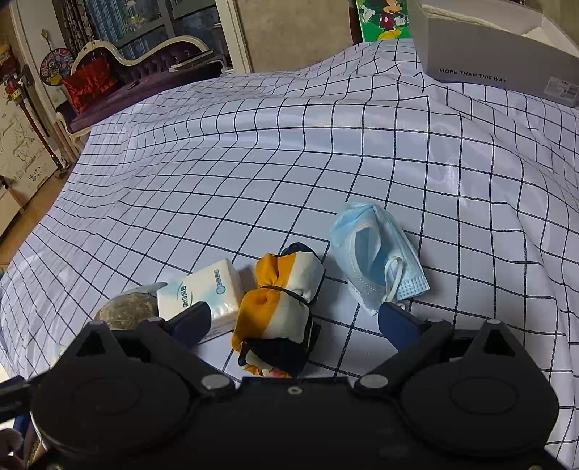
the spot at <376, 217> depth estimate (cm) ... 16.8
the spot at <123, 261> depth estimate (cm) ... 28.6
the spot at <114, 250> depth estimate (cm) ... 30.6
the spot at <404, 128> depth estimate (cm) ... 27.5
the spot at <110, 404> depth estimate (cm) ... 3.9
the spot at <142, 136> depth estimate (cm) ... 51.6
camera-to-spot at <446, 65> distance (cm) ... 29.9
